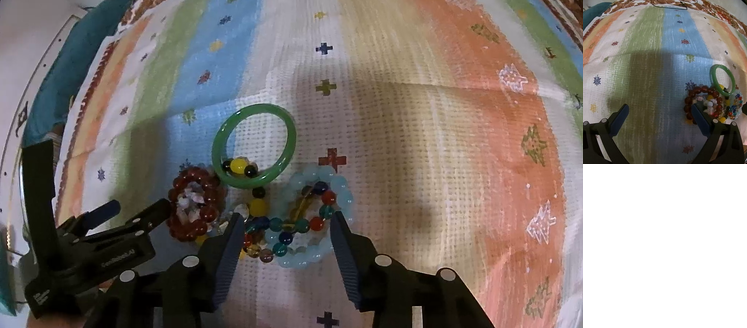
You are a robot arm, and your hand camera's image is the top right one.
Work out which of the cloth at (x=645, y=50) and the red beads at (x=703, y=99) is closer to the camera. the red beads
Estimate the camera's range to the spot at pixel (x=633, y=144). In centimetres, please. 8.8 centimetres
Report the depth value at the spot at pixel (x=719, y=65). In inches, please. 5.8 inches
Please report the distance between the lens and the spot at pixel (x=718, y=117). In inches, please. 4.4 inches
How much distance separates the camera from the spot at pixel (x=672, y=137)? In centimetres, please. 10.1 centimetres
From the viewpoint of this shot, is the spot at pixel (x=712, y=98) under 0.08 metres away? no
